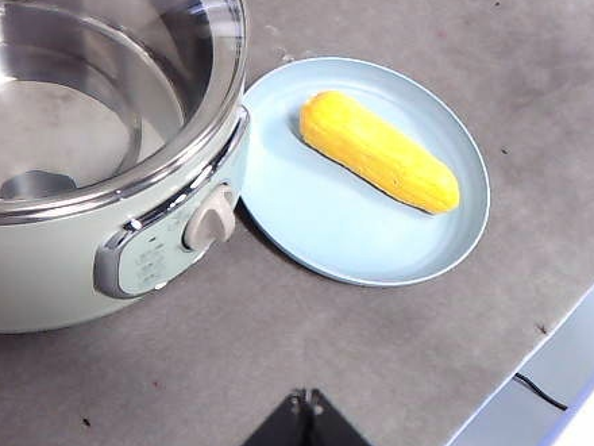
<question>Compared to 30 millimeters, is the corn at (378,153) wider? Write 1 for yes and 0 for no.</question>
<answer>1</answer>
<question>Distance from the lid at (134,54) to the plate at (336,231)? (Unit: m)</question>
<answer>Just about 0.176 meters.</answer>
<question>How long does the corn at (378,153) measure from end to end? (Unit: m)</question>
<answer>It's about 0.137 meters long.</answer>
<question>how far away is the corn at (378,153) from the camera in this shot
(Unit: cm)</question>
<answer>It's roughly 44.3 centimeters from the lens.</answer>
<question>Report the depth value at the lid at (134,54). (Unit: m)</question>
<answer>About 0.396 meters from the camera.</answer>
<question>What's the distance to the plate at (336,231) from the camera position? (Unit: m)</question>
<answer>It's about 0.435 meters away.</answer>
